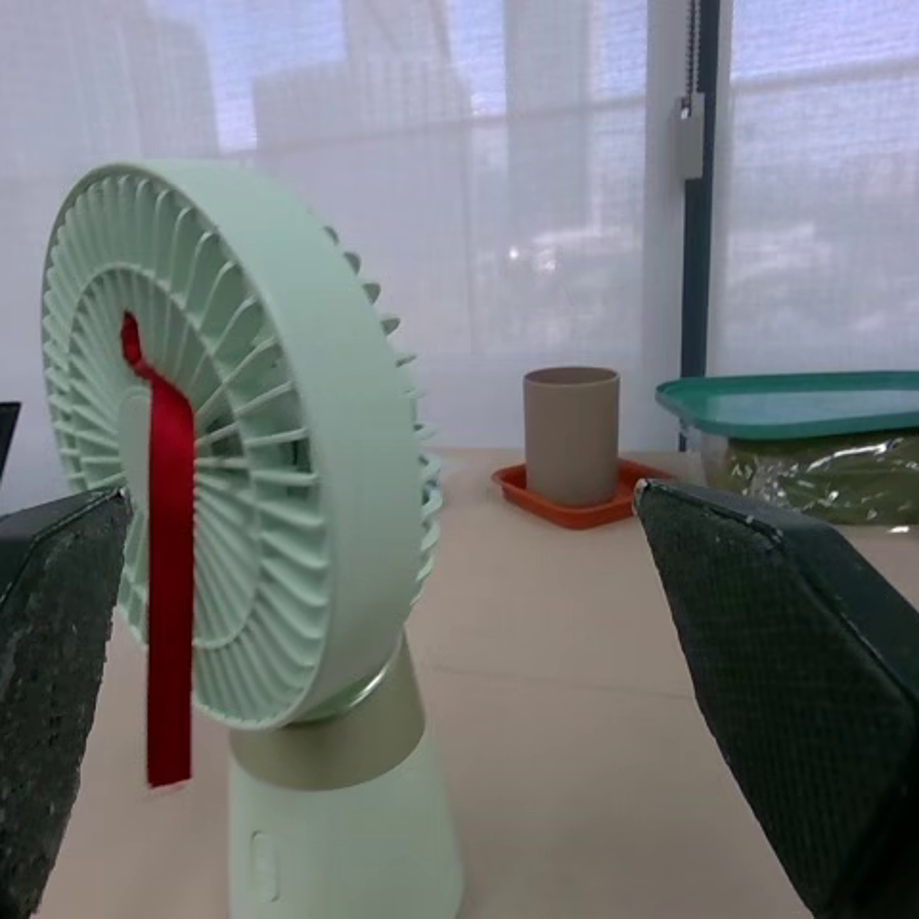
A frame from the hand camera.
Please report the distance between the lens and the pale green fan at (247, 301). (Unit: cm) roughly 13.9cm
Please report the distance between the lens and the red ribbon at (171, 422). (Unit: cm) roughly 16.5cm
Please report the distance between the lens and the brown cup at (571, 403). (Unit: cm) roughly 54.4cm
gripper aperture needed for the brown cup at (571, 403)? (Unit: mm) roughly 67mm
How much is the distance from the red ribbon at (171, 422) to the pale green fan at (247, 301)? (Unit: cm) roughly 4.0cm
